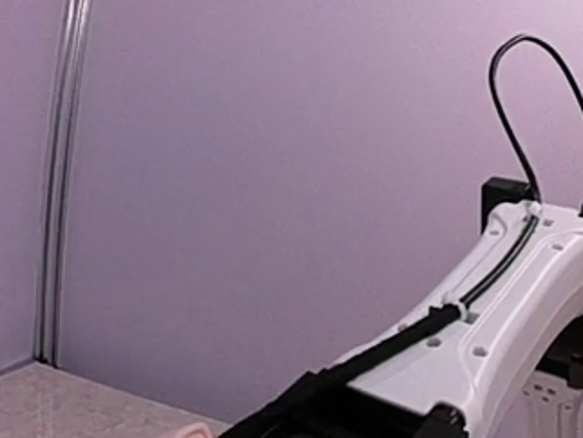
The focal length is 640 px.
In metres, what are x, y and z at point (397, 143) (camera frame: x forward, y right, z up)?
(0.815, 0.136, 0.097)

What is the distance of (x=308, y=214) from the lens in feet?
2.819

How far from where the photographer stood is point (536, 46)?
0.748m

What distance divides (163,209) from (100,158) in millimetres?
137

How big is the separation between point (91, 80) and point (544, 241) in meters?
0.818

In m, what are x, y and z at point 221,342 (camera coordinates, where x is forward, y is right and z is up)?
(0.913, -0.101, -0.179)

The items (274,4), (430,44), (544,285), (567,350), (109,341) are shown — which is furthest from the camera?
(109,341)

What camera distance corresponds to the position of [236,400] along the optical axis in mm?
911

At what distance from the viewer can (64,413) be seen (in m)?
0.775

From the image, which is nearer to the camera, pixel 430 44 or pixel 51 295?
pixel 430 44

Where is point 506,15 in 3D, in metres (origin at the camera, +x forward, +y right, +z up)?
(0.759, 0.271, 0.262)

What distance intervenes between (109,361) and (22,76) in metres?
0.463

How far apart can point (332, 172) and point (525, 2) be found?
0.340 m

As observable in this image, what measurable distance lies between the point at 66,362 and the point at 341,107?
611 millimetres

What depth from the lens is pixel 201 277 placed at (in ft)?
3.003

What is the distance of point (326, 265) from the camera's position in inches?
33.66

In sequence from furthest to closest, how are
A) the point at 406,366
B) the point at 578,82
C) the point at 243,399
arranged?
the point at 243,399 > the point at 578,82 > the point at 406,366

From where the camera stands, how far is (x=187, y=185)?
0.913m

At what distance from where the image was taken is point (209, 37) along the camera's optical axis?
88.7cm

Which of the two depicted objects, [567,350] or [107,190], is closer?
[567,350]

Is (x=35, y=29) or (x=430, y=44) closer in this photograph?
(x=430, y=44)

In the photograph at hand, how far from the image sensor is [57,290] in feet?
3.275

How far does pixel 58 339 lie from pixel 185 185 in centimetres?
35.5
